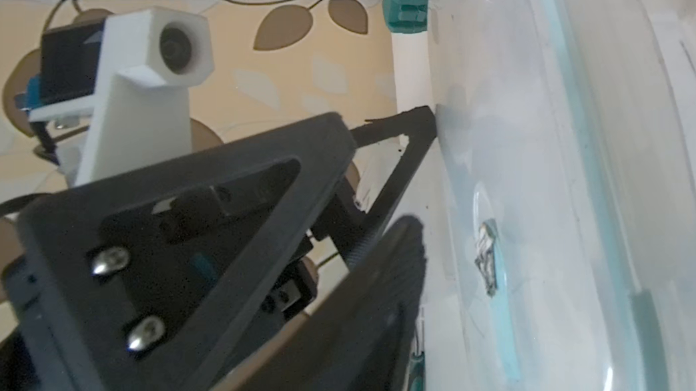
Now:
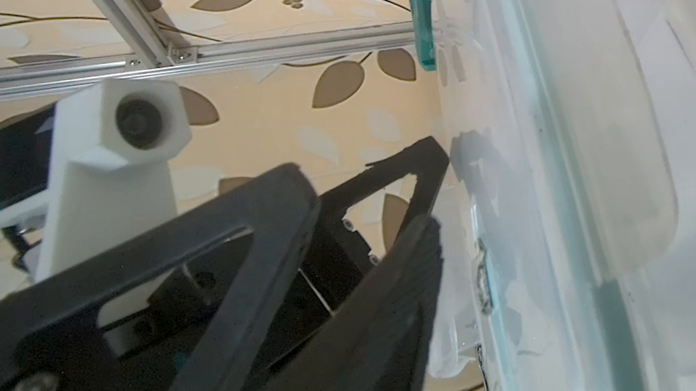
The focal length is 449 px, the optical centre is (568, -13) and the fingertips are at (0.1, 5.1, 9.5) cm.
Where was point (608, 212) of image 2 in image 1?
[643, 226]
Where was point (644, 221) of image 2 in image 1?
[674, 234]
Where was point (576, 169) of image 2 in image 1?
[622, 189]
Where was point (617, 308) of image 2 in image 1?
[651, 316]
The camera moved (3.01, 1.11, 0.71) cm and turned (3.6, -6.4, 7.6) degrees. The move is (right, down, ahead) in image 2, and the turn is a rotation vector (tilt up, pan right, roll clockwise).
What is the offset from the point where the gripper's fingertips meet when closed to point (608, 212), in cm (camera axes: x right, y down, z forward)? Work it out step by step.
Same point in image 1: (643, 226)
Lens distortion: small
Corrected for the turn = (643, 226) rotated by (-3.6, 6.4, -7.6) degrees = (735, 255)
Shift in x = 735 - 608 = 127 px
Pixels from centre = 735 - 568 = 167 px
Depth = (focal length * move right - pixels from centre * move ahead) / shift = (449 * 3.01 - 167 * 0.71) / 127 = (1351.49 - 118.57) / 127 = 1232.92 / 127 = 9.7 cm
Right of the camera: about 0.9 cm
Down from the camera: about 4.5 cm
Offset = (right, down, depth) - fingertips = (0.9, 4.5, 9.7) - (0.1, 5.1, 9.5) = (0.8, -0.6, 0.2) cm
Is that point where the fingertips would close? yes
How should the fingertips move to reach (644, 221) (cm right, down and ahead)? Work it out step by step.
Same point in image 1: (674, 234)
Lens distortion: small
Corrected for the turn = (674, 234) rotated by (-3.6, 6.4, -7.6) degrees = (770, 261)
Shift in x = 770 - 644 = 126 px
Pixels from centre = 770 - 568 = 202 px
Depth = (focal length * move right - pixels from centre * move ahead) / shift = (449 * 3.01 - 202 * 0.71) / 126 = (1351.49 - 143.42) / 126 = 1208.07 / 126 = 9.6 cm
Right of the camera: about 1.6 cm
Down from the camera: about 4.7 cm
Offset = (right, down, depth) - fingertips = (1.6, 4.7, 9.6) - (0.1, 5.1, 9.5) = (1.5, -0.4, 0.1) cm
Is that point where the fingertips would close? yes
